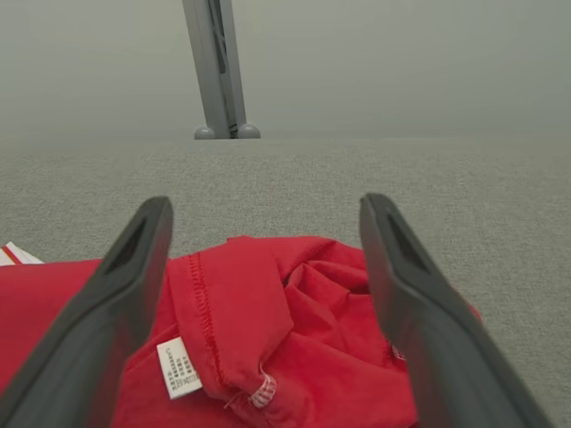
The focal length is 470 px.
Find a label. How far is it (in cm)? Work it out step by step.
Position in the image: (182, 380)
Opposite edges: (169, 341), (187, 394)
Size in the image = √((187 − 169)² + (394 − 341)²) = 56 px
Real size ≈ 2.4 cm
Distance from the camera = focal length × real size / size in the image = 470 × 2.4 / 56 = 20.1 cm
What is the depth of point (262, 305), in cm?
21.5
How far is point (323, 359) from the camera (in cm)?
21.0
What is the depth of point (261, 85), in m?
0.772
